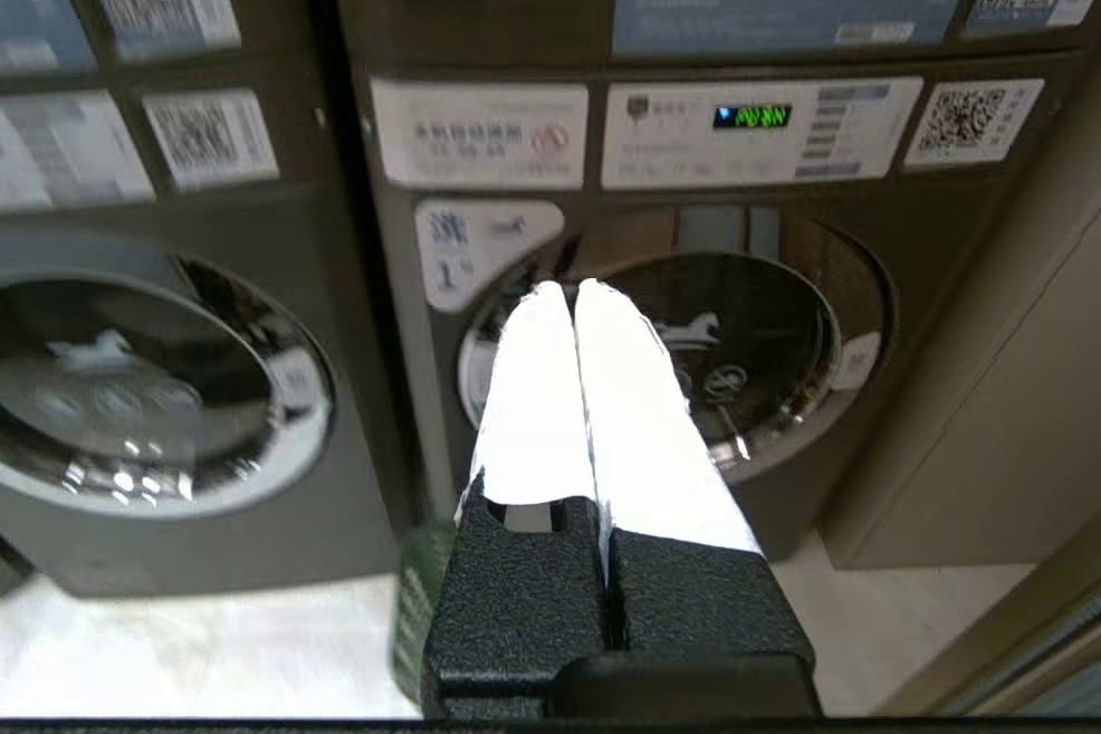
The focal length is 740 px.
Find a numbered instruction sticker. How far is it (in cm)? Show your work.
Position in the image: (471, 134)
Endpoints: (376, 133), (584, 137)
Apparent span = √((584 − 376)² + (137 − 133)²) = 208 px
Real span ≈ 19.2 cm
Distance from the camera = focal length × real span / apparent span = 740 × 19.2 / 208 = 68.3 cm
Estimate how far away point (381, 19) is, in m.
0.594
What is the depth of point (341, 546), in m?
1.255
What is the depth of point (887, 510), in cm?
122.3
